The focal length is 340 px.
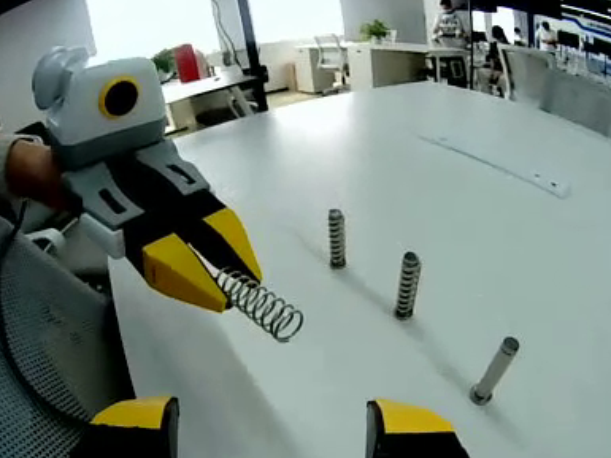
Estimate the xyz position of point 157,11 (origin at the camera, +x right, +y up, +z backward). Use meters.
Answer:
(-1.769, 2.823, -3.341)

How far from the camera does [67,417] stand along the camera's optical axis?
16.4 cm

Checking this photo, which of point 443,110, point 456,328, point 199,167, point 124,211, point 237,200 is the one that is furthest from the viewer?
point 443,110

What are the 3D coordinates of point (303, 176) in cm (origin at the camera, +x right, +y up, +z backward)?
(-0.2, 7.8, -50.0)

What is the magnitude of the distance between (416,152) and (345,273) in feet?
1.092

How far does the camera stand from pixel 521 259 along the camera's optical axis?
0.997 feet

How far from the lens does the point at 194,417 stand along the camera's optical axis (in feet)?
0.643

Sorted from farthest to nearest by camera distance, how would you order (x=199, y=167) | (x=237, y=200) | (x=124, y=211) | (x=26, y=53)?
(x=26, y=53), (x=199, y=167), (x=237, y=200), (x=124, y=211)

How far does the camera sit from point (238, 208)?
17.16 inches

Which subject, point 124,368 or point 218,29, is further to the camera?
point 218,29

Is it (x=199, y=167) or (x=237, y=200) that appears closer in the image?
(x=237, y=200)

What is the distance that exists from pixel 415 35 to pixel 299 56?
2.296 meters

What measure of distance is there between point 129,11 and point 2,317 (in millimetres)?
4569

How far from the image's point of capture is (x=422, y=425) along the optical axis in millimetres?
87

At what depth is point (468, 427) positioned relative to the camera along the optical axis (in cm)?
17.4

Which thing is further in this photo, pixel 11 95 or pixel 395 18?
pixel 395 18

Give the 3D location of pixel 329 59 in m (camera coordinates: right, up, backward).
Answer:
(0.372, 2.273, -4.117)

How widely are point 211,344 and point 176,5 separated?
460.2cm

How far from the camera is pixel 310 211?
0.413 m

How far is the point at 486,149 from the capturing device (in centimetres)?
55.3

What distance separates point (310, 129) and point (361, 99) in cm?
32.2

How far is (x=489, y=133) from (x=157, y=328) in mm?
709

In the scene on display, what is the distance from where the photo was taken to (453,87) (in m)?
1.068
